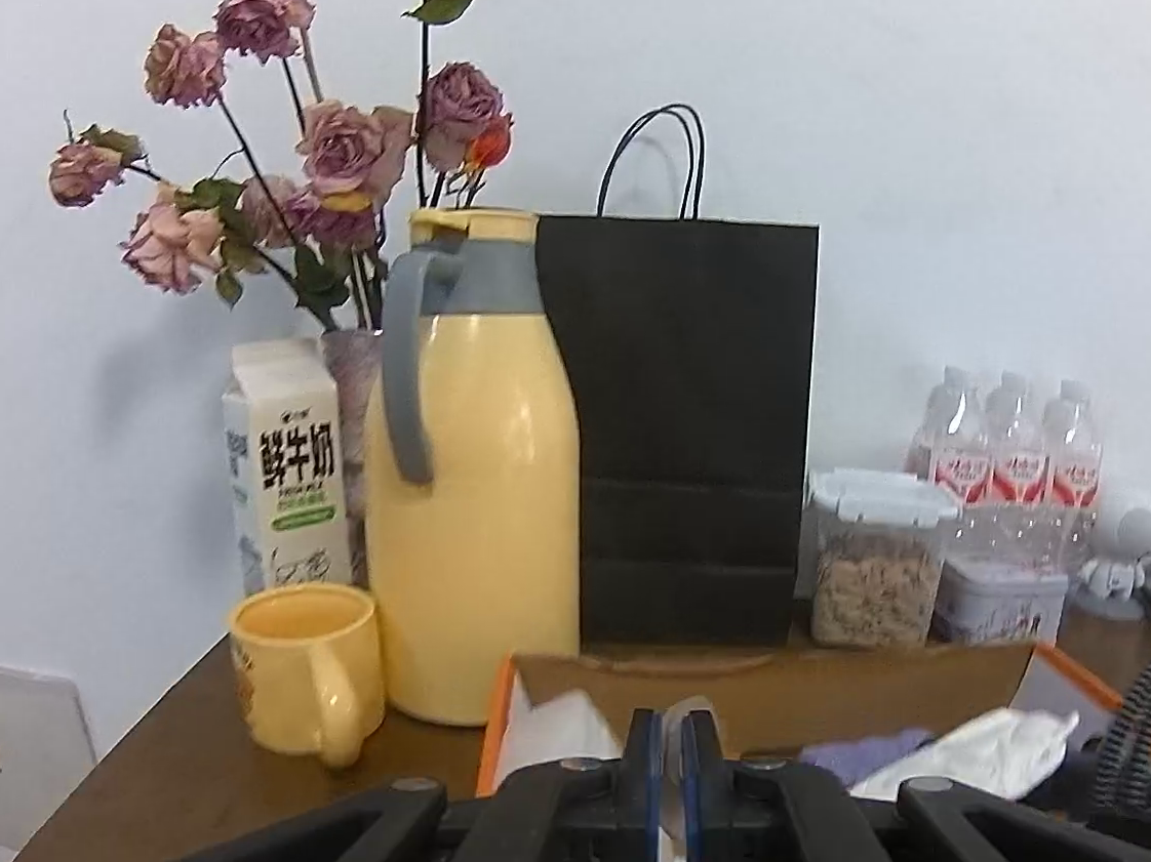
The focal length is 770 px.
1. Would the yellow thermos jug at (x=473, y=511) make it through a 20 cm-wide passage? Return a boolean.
true
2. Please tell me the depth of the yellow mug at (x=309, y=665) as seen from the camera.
39.1 cm
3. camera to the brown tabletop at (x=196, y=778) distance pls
37.3 cm
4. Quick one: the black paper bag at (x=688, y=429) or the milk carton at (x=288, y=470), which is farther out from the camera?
the black paper bag
